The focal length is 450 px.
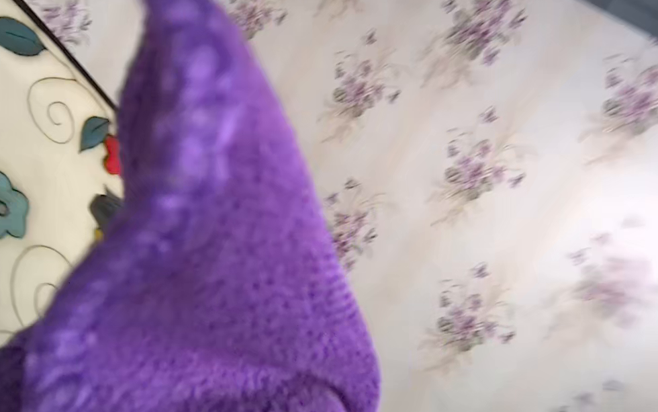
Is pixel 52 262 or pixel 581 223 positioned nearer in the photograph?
pixel 52 262

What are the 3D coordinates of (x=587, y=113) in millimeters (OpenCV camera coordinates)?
(353, -116, 660)

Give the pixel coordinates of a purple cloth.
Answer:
(146,389)

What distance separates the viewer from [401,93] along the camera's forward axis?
0.736 m

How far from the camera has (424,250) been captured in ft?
2.378

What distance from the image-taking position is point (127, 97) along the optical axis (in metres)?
0.065

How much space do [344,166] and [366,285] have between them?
189 millimetres

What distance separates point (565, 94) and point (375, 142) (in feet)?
0.889

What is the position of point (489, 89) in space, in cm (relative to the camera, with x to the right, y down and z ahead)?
(23.4, -16.0, 69.9)

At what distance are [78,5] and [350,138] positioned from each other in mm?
444

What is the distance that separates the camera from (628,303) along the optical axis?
64.3 cm

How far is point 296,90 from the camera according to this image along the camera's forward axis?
2.578 ft

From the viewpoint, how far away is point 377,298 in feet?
2.446

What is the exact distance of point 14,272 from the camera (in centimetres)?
24.3

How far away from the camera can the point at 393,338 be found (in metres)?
0.736

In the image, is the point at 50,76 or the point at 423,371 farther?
the point at 423,371

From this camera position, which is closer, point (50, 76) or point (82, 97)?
point (50, 76)

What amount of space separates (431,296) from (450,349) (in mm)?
82
